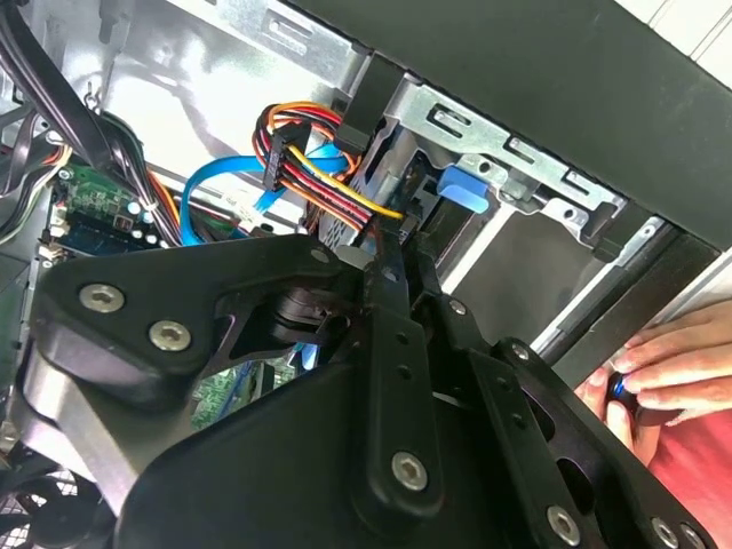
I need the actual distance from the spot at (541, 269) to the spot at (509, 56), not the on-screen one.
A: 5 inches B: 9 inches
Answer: A
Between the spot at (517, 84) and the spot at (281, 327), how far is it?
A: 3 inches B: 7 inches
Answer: A
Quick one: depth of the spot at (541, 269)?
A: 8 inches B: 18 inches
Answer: A
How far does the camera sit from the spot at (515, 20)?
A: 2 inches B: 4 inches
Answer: B
